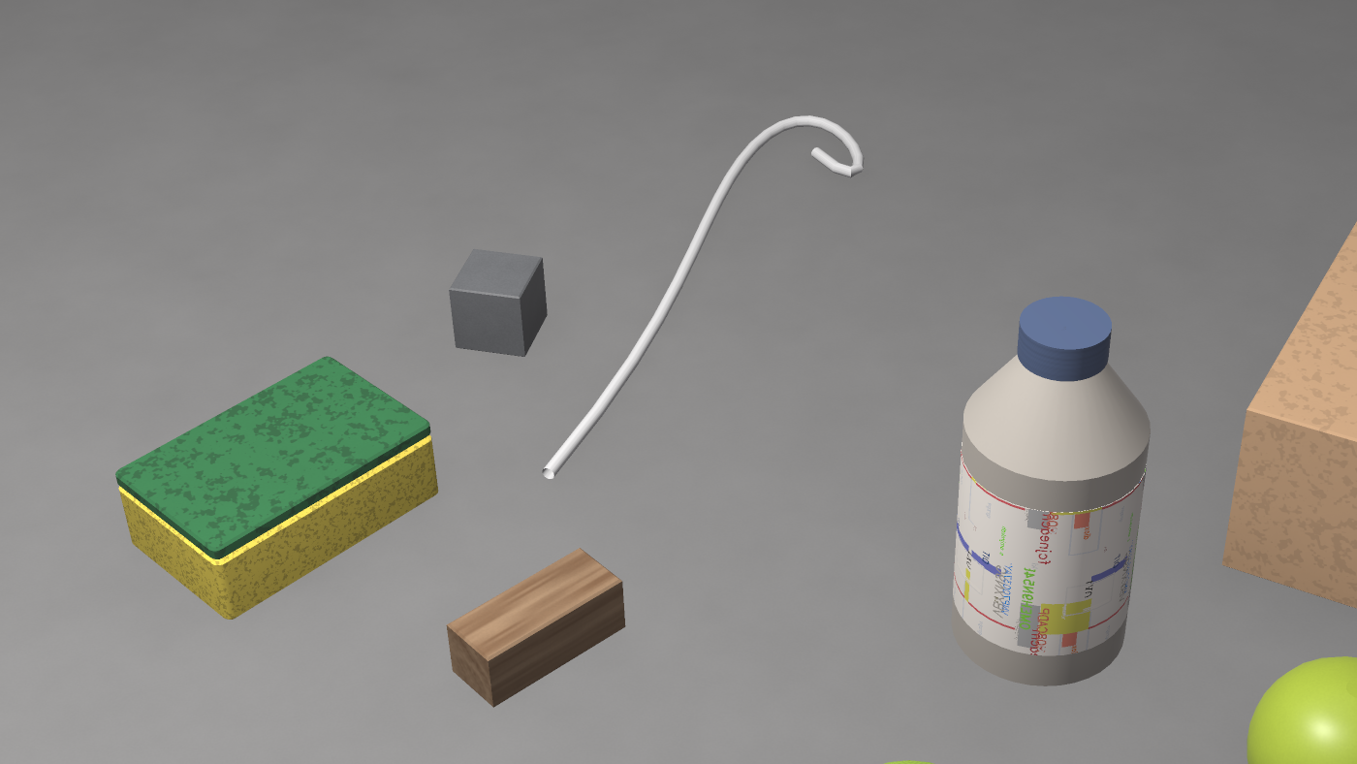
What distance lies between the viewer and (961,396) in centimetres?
90.5

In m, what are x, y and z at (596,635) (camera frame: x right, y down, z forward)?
(-0.030, 0.092, 0.790)

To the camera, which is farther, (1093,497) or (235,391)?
(235,391)

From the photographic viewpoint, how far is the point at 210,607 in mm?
814

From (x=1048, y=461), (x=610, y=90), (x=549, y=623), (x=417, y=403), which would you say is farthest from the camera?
(x=610, y=90)

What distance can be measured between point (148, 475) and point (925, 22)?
1.744ft

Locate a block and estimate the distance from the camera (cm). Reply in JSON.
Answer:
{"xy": [536, 626], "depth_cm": 76.7}

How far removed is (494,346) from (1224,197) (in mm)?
354

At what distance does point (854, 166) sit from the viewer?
1.043 m

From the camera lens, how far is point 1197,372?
0.913 meters

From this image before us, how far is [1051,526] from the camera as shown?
725 millimetres

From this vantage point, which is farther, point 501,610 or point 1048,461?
point 501,610

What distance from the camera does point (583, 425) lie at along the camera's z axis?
0.889 m

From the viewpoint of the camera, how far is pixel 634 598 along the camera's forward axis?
2.668 ft

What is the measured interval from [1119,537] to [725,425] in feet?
0.681

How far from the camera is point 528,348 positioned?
940 millimetres

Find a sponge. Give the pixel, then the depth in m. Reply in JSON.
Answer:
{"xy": [277, 485], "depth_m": 0.815}

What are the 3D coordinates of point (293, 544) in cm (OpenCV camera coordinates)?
(-14.5, 6.1, 81.5)

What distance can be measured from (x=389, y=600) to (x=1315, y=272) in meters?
0.442
